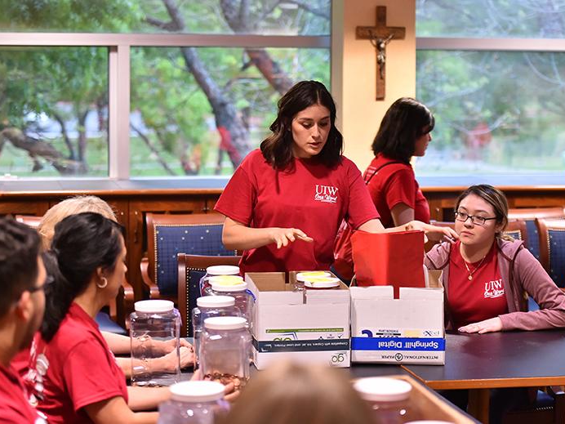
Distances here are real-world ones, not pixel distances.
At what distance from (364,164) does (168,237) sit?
1741mm

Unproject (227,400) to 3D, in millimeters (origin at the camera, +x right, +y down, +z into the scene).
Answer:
(-113, 388, 1816)

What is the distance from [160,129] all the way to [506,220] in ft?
10.5

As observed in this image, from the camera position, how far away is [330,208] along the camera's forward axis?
323cm

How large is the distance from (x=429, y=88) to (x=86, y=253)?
4537 millimetres

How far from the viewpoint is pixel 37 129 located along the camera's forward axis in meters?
5.82

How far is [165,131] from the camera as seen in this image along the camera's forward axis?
236 inches

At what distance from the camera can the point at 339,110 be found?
585 cm

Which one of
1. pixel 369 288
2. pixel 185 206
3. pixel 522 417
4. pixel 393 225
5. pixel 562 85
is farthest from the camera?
pixel 562 85

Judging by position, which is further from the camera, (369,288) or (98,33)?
(98,33)

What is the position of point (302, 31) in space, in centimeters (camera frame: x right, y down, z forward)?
(14, -125, 609)

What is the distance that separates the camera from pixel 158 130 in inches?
235

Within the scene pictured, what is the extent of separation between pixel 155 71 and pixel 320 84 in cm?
290

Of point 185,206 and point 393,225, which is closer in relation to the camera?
point 393,225

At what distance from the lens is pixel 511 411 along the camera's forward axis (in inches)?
124

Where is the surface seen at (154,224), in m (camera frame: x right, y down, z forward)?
(-0.66, 0.06, 4.60)

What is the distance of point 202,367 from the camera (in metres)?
2.47

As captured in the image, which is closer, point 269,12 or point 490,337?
point 490,337

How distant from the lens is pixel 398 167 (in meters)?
4.10

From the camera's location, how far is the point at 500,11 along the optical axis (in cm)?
630

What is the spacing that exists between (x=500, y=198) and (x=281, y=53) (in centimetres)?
308

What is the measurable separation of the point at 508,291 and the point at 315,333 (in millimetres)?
964

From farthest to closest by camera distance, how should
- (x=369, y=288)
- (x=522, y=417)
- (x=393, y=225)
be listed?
(x=393, y=225) → (x=522, y=417) → (x=369, y=288)
